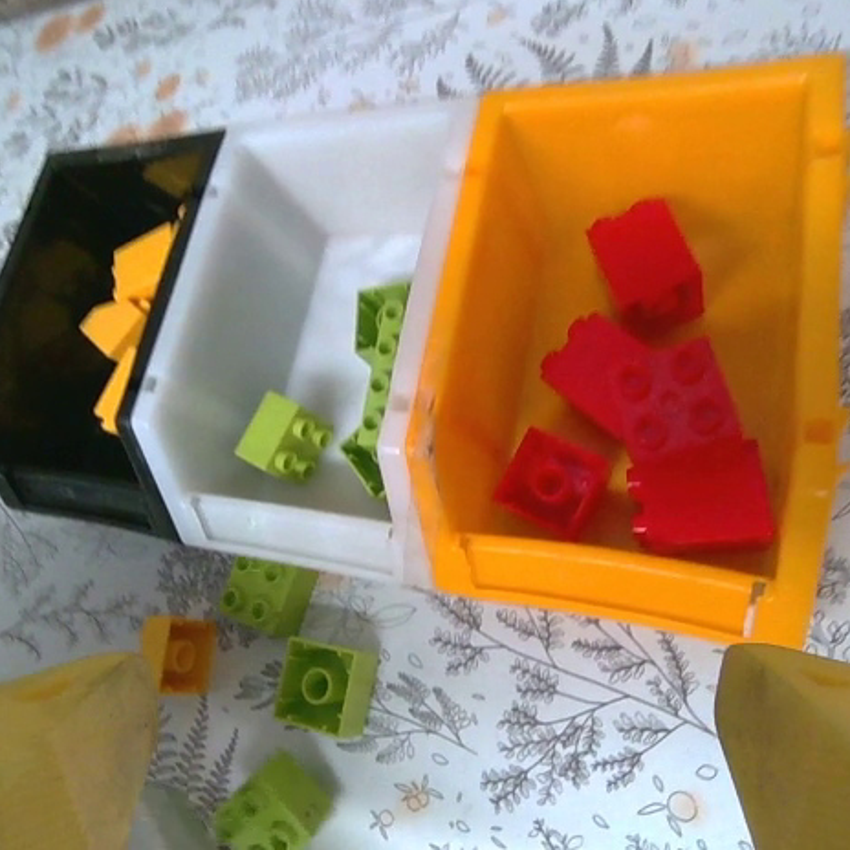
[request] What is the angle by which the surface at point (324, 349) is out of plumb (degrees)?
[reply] 89°
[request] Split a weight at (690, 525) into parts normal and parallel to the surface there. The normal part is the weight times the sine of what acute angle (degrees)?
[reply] 88°
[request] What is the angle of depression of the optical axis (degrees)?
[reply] 60°
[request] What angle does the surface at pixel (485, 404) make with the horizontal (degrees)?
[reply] 89°
